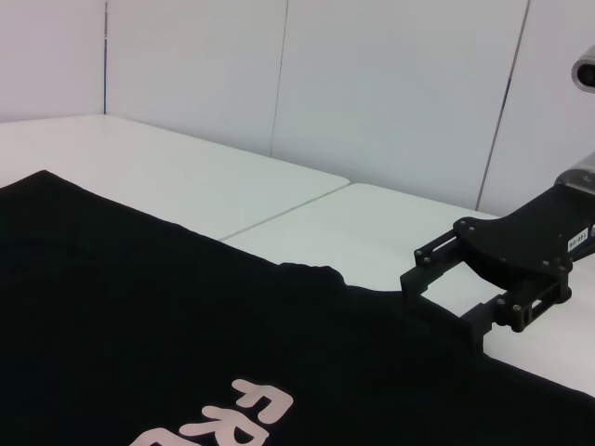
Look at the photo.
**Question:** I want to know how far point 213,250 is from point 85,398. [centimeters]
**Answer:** 24.9 centimeters

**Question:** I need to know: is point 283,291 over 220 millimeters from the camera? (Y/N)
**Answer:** Y

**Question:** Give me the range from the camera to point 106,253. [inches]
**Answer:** 21.7 inches

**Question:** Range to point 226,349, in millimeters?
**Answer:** 425 millimeters

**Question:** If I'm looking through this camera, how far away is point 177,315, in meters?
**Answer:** 0.462 meters

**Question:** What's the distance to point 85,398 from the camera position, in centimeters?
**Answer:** 35.7 centimeters

